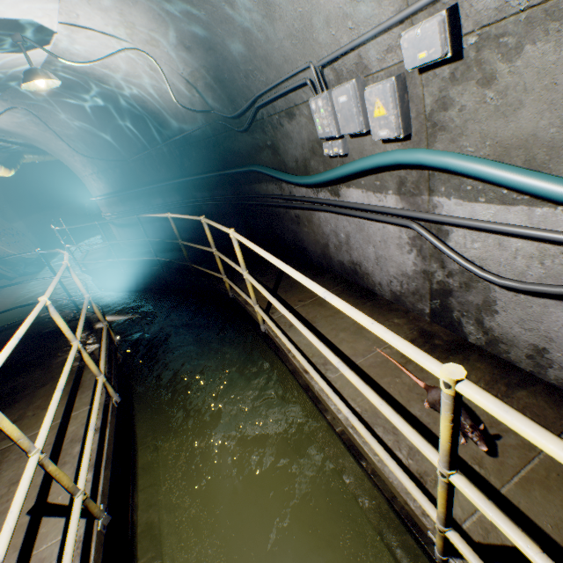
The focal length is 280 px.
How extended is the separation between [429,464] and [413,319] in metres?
1.48

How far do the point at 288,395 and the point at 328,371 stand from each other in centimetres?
117

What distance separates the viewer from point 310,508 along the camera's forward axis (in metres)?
2.56

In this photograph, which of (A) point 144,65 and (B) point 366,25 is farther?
(A) point 144,65

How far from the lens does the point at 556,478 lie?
1564 millimetres

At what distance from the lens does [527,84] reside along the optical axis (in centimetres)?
146

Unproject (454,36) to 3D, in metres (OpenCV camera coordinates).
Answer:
(0.96, -1.36, 1.57)

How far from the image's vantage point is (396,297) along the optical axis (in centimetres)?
322

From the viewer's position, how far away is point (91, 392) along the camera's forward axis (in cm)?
315

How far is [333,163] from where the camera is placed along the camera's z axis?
3.21 m

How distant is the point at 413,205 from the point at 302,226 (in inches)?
87.0

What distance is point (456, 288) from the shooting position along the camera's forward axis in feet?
7.98

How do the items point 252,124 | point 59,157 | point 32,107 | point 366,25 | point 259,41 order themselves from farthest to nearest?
point 59,157 > point 32,107 > point 252,124 > point 259,41 > point 366,25

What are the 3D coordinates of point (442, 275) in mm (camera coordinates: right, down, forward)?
(1437, -51, 2520)

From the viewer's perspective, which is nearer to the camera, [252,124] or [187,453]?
[187,453]

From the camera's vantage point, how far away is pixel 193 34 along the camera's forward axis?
132 inches

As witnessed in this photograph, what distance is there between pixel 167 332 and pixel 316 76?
16.8 ft

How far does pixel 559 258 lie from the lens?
1.69 meters

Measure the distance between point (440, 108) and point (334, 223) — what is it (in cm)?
191

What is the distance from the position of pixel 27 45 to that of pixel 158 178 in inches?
127

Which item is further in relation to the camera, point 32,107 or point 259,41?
point 32,107

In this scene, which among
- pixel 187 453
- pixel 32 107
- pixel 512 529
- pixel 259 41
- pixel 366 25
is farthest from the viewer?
pixel 32 107

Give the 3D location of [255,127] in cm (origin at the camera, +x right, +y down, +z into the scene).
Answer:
(-39, -228, 418)
